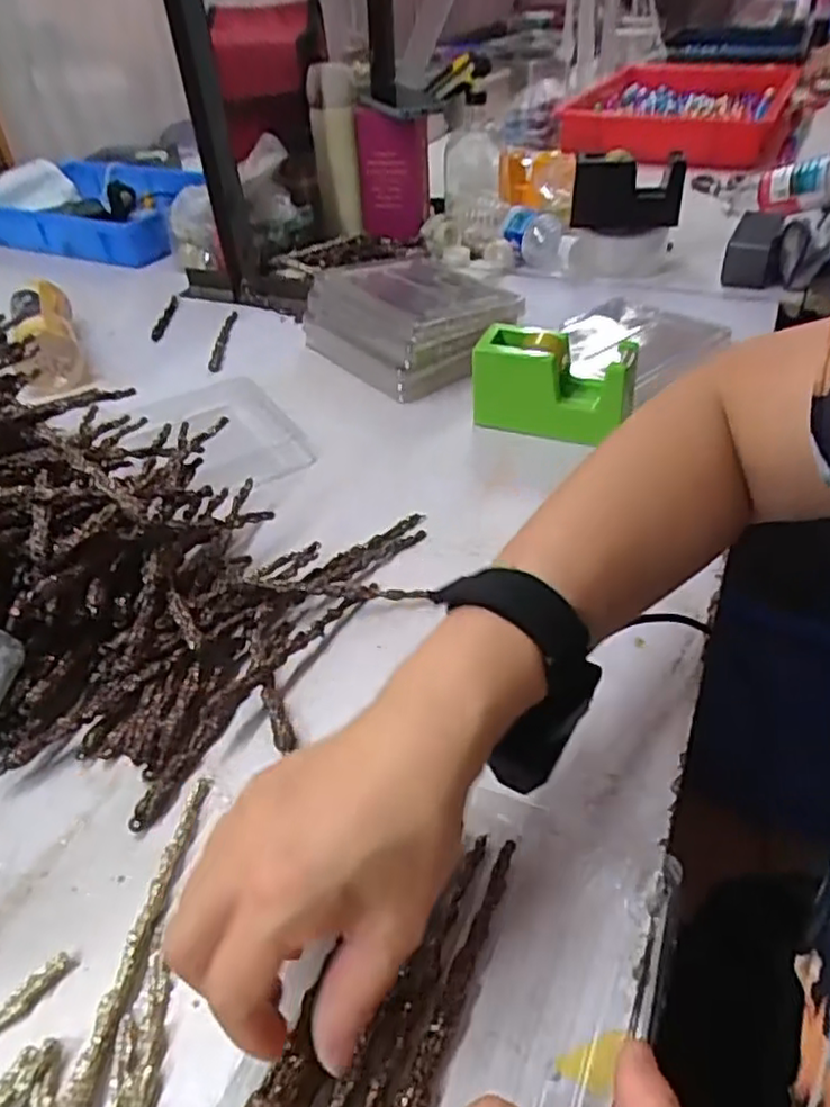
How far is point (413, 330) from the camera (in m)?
0.73
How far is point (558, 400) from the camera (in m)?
0.61
